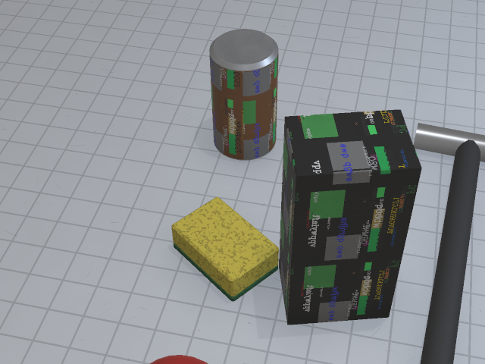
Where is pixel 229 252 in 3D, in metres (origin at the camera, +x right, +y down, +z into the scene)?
(-0.011, 0.061, 0.657)

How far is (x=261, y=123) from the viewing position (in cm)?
74.8

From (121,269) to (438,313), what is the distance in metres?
0.28

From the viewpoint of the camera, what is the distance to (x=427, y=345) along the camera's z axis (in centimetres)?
60.1

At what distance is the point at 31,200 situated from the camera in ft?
2.45

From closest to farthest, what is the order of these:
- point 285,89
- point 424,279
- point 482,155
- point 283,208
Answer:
point 283,208, point 424,279, point 482,155, point 285,89

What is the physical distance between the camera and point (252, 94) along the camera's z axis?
0.72 m

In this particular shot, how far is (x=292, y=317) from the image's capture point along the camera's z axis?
0.63m

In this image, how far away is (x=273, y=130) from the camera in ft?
2.54

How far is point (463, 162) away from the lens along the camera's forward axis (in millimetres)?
742

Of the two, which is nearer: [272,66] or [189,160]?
[272,66]

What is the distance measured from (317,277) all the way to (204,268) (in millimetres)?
116

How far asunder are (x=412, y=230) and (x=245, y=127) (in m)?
0.19

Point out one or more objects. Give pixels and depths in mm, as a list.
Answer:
- sponge (225,248): 660 mm
- can (244,93): 716 mm

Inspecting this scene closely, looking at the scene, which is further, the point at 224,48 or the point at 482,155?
the point at 482,155

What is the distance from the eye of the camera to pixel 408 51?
91.5 cm

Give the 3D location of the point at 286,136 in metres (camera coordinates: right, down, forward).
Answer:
(0.032, -0.034, 0.552)

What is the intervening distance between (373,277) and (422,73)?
1.196 ft
